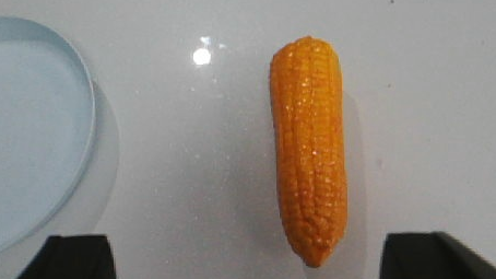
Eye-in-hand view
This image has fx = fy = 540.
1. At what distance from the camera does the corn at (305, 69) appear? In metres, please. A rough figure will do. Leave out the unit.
0.31
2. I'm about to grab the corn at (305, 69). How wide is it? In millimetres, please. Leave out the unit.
37
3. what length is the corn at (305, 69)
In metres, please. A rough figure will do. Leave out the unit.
0.13
